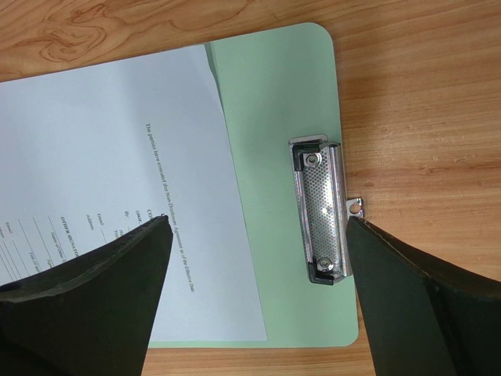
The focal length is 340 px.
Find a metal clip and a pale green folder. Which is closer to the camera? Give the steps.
Metal clip: pixel (327, 209), depth ≈ 20.8 cm
Pale green folder: pixel (274, 64), depth ≈ 18.5 cm
Depths: 18.5 < 20.8
Answer: pale green folder
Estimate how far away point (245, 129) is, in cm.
20.1
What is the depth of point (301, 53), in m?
0.181
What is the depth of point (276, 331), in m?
0.253
